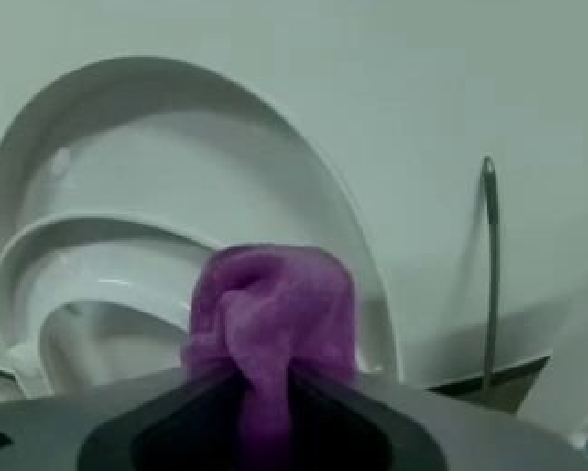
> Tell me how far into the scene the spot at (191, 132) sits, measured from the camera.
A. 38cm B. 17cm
B
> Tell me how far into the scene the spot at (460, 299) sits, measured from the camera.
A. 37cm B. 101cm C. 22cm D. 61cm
D
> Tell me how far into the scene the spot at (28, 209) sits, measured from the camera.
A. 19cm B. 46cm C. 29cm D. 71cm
A
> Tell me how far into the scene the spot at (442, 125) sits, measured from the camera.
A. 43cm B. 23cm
A
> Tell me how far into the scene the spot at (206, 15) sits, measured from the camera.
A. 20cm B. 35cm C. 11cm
B
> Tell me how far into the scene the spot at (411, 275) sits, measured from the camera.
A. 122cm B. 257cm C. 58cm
C
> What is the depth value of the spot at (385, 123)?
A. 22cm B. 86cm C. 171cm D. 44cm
D
